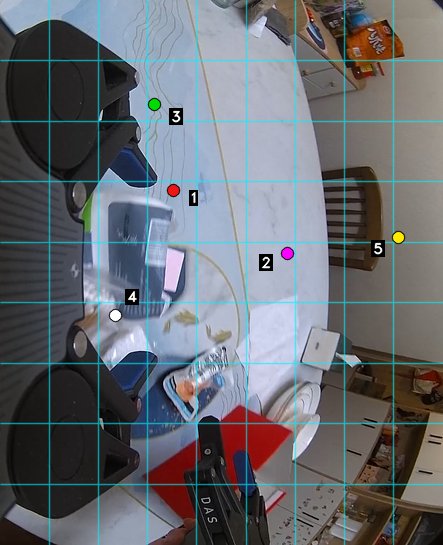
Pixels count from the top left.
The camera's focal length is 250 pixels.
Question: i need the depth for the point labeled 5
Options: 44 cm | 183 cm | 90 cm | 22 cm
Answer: 90 cm

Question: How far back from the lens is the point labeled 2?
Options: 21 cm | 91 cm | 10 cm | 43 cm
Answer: 43 cm

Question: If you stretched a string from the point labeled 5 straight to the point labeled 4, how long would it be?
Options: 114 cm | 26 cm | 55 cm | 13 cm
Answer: 114 cm

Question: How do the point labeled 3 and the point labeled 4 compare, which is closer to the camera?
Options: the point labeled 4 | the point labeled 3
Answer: the point labeled 4

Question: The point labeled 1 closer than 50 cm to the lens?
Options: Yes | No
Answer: Yes

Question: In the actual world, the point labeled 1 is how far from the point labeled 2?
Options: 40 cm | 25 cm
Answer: 25 cm

